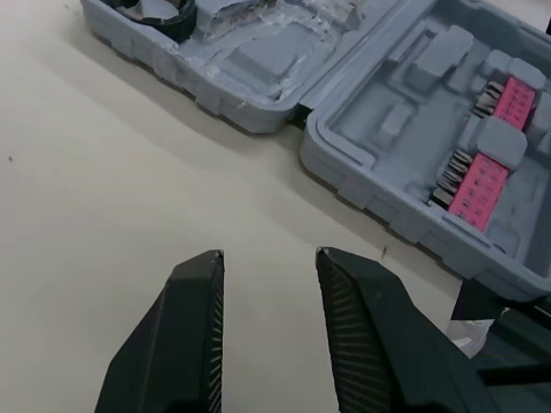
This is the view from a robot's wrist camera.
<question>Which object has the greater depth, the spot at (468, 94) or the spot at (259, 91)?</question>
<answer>The spot at (468, 94)</answer>
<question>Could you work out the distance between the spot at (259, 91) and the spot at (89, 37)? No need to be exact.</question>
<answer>~84 mm</answer>
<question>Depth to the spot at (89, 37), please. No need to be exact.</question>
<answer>~209 mm</answer>
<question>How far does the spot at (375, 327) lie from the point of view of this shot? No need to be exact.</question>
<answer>~66 mm</answer>
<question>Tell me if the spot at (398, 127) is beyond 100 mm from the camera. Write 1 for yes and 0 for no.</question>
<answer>1</answer>
